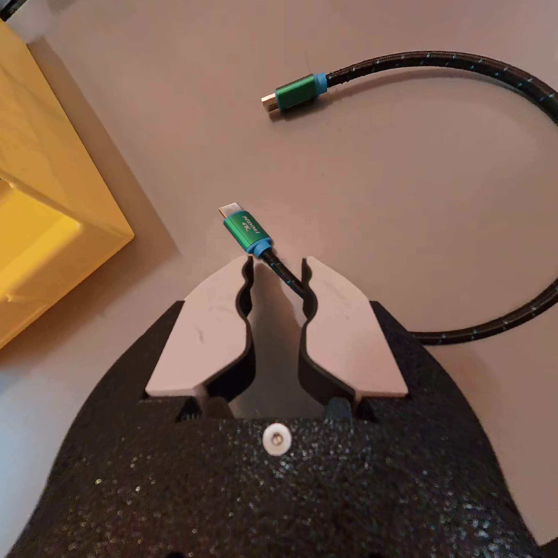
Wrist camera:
Range to the spot at pixel (198, 304)? In millimetres, please.
roughly 91 mm
Is the spot at pixel (26, 402) less than 380 mm from the camera? (yes/no)
yes
Is the spot at pixel (464, 249) more remote from the camera than the spot at pixel (304, 167)? (yes/no)
no
How long would a straight line from the spot at pixel (6, 383) to the spot at pixel (304, 167) be? In millimetres, please.
roughly 279 mm
does the spot at pixel (291, 49) sit further than 400 mm away from the lens
(yes/no)
no
